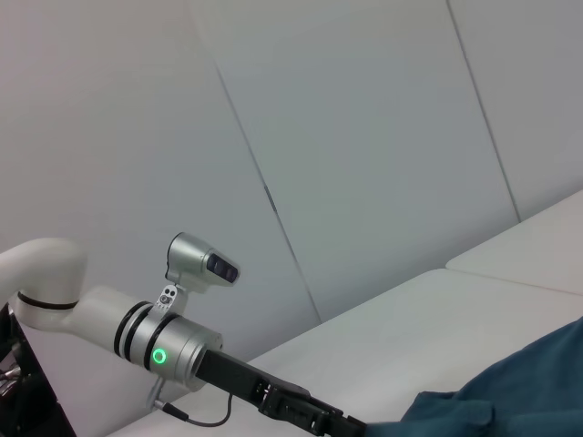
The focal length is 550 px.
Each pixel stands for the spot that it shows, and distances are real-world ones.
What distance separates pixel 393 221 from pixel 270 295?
9.84 inches

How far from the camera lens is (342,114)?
920 millimetres

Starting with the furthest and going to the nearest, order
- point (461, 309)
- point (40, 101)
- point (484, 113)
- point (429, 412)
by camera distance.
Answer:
point (484, 113)
point (40, 101)
point (461, 309)
point (429, 412)

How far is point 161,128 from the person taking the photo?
859 mm

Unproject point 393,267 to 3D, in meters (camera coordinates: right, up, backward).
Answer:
(0.171, -0.080, -0.968)

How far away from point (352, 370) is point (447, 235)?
41.3cm

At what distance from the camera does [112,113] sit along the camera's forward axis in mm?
840

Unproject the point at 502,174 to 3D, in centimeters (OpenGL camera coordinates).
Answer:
(36.8, 8.5, -99.4)

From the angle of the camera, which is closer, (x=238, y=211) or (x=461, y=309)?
(x=461, y=309)

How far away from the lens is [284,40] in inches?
34.76

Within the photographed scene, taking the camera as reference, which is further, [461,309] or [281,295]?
[281,295]

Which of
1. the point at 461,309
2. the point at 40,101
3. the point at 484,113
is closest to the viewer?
the point at 461,309

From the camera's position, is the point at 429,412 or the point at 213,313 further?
the point at 213,313

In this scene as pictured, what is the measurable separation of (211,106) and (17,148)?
28.9 centimetres

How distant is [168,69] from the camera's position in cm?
85.0

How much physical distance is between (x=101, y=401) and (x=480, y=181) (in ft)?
2.409

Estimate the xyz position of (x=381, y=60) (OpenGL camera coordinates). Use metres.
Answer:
(0.140, 0.268, -0.920)

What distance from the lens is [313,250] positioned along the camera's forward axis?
0.937 m

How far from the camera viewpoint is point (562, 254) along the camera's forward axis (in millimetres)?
726

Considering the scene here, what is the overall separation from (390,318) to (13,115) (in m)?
0.613

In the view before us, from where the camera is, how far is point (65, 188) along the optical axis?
83.6 cm

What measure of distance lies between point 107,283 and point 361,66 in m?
0.538

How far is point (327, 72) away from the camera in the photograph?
2.969ft
